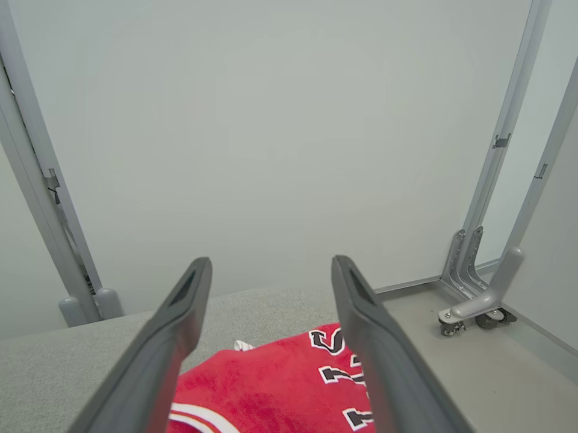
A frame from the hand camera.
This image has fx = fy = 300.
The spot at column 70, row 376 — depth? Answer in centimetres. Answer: 27.4 cm
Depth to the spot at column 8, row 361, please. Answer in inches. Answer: 11.3 in
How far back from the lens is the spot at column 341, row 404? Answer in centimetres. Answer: 20.0 cm
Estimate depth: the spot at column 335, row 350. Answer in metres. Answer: 0.238 m
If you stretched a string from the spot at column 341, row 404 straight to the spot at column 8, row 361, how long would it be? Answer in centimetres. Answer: 35.1 cm
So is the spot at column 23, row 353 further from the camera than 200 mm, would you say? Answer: yes
